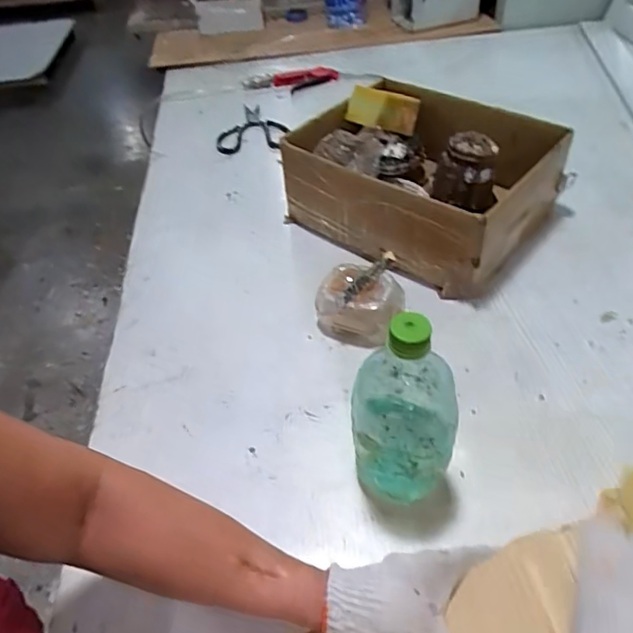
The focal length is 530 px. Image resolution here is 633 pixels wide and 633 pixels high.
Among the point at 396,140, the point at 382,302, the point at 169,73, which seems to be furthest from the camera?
the point at 169,73

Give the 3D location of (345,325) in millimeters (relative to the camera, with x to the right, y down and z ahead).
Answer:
(34, 11, 631)

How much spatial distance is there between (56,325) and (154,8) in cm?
120.0

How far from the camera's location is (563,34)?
152.2cm

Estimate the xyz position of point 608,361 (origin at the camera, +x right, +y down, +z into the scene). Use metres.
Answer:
(0.326, 0.051, 0.597)

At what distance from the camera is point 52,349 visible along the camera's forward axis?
1977 millimetres

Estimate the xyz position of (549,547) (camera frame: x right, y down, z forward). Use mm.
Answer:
(155, 154, 356)

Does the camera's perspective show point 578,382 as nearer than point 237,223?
Yes

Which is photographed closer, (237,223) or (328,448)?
(328,448)

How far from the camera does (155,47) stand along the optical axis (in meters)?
1.535

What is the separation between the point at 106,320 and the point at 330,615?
1851 millimetres

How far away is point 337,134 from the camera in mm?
796

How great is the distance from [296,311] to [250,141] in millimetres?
468

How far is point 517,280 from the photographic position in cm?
68.6

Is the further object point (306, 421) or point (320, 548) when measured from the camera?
point (306, 421)

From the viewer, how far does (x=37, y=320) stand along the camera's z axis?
2.105 metres

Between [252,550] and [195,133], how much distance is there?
91.1 centimetres

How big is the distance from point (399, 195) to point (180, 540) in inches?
17.44

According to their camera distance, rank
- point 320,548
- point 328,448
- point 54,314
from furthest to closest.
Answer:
point 54,314, point 328,448, point 320,548

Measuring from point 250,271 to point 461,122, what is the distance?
1.277 feet

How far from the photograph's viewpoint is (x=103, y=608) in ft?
1.482

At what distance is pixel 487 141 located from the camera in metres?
0.602

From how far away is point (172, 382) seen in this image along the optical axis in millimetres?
623
